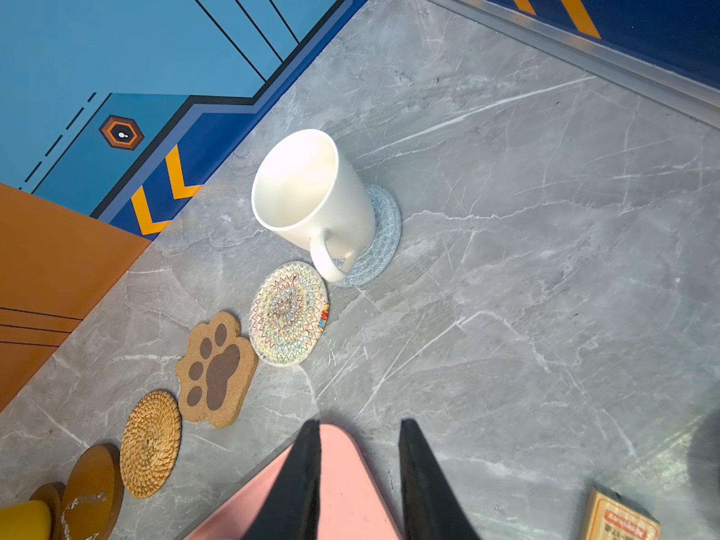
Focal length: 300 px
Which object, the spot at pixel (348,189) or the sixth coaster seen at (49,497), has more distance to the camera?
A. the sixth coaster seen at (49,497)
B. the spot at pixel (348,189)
A
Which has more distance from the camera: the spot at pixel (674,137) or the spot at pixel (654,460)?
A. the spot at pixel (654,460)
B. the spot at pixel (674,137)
B
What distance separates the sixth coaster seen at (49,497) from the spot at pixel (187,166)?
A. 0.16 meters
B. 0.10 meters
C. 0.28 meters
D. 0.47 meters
D
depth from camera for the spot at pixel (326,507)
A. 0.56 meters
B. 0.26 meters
B
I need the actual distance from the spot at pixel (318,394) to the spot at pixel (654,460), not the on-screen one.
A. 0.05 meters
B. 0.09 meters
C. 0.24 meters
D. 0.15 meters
C
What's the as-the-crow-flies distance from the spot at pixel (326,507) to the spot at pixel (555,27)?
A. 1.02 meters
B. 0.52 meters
B
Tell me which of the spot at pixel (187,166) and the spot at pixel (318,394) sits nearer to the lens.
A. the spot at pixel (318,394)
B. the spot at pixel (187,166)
A
